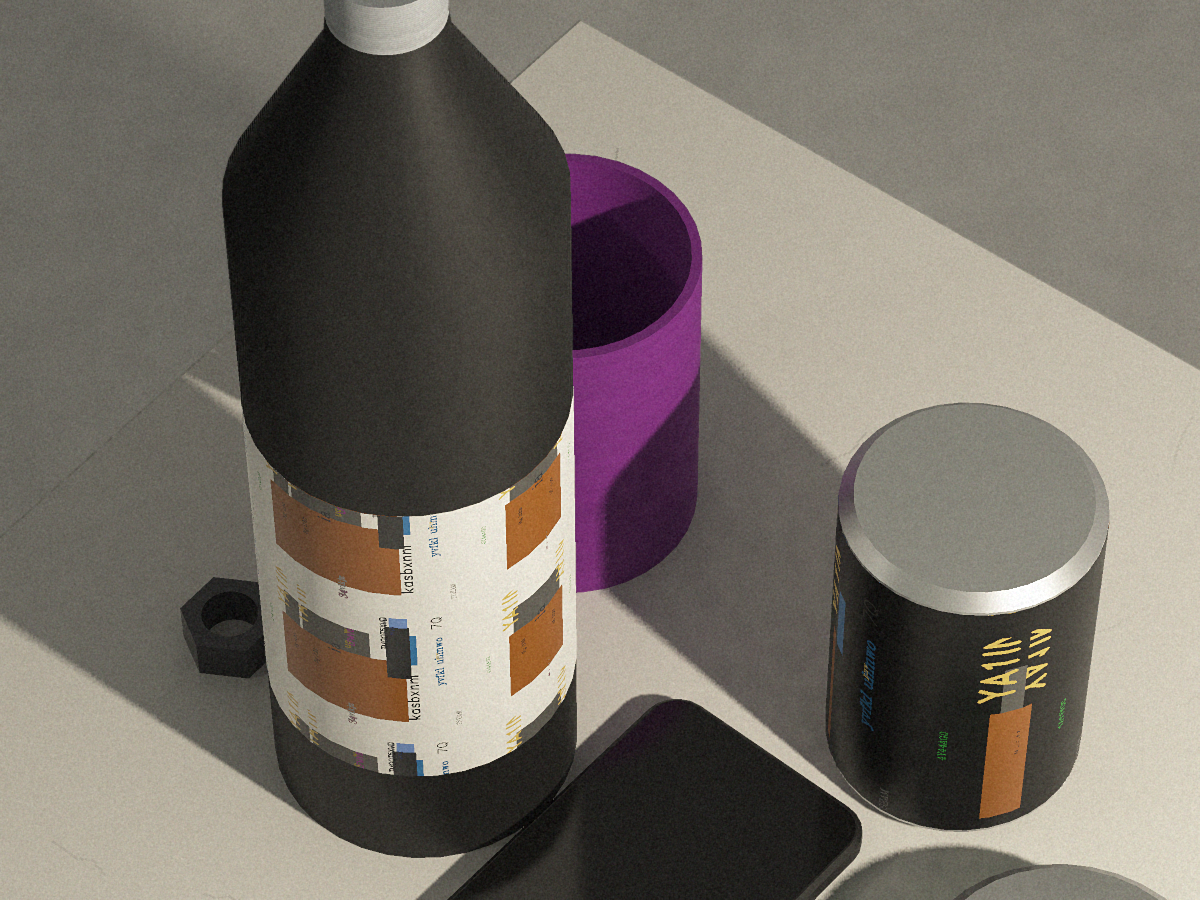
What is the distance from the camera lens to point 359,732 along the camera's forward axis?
4.151 feet

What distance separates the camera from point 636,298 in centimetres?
137.0

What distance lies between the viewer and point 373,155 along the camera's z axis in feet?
3.649

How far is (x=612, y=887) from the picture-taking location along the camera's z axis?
4.234ft

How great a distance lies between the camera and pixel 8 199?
8.381 feet

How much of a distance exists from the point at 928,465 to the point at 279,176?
22.3 centimetres

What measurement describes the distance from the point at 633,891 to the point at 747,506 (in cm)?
15.0

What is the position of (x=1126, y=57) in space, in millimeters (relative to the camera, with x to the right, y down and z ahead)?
(301, -224, 2622)

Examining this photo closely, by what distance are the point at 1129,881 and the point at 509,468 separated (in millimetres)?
216

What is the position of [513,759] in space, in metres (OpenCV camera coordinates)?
(-0.024, 0.087, 1.285)

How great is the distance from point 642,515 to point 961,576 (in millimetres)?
147

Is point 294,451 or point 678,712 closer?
point 294,451

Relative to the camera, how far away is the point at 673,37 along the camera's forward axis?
263.4cm

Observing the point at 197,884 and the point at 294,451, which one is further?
the point at 197,884

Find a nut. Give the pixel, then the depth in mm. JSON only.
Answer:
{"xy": [216, 610], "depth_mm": 1356}

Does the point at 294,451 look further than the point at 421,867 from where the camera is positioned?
No

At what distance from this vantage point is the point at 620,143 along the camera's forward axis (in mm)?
1485

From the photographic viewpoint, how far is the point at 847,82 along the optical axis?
2.610m
